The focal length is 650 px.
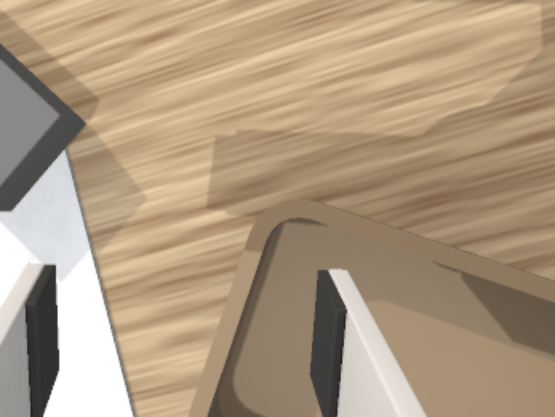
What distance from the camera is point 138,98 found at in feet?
0.735

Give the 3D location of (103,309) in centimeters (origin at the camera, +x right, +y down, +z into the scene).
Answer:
(-6.1, 3.5, 22.4)

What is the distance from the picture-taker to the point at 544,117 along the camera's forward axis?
216 mm

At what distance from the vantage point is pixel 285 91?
221mm

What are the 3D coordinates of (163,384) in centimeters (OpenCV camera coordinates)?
(-3.9, 6.0, 22.5)

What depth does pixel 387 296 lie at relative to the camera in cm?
21.7

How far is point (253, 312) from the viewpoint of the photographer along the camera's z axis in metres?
0.220

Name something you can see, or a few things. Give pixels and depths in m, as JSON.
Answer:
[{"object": "tray", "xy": [453, 363], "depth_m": 0.216}]

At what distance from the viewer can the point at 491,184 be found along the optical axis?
218 mm

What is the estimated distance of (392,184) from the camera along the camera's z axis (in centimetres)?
21.9

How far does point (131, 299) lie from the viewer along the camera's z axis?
22.6 centimetres
